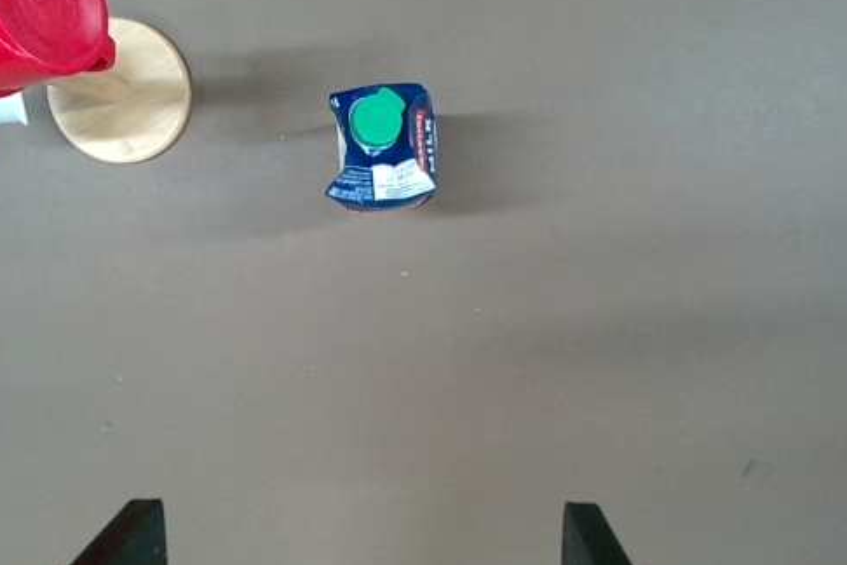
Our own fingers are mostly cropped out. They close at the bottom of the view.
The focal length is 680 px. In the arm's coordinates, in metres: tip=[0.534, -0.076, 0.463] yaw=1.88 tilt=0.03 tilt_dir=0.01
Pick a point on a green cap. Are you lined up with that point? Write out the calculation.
Green cap: pixel (375, 114)
Where the gripper would land: (399, 298)
Gap right in the picture ≈ -0.008 m
Gap up in the picture ≈ 0.139 m
Picture right, in the arm's axes = (cos(yaw), sin(yaw)) = (cos(1.88), sin(1.88)) = (-0.304, 0.953)
Picture up, in the arm's axes = (-sin(yaw), cos(yaw)) = (-0.953, -0.304)
Move = gap right × picture right + gap up × picture up = -0.008 × (-0.304, 0.953) + 0.139 × (-0.953, -0.304) = (-0.130, -0.050) m
Target = tip + move = (0.534, -0.076) + (-0.130, -0.050) = (0.404, -0.126) m
Length of the move = √((-0.130)² + (-0.050)²) = 0.139 m
Lined up (within 0.02 m)? 0.139 ≥ 0.02, so no
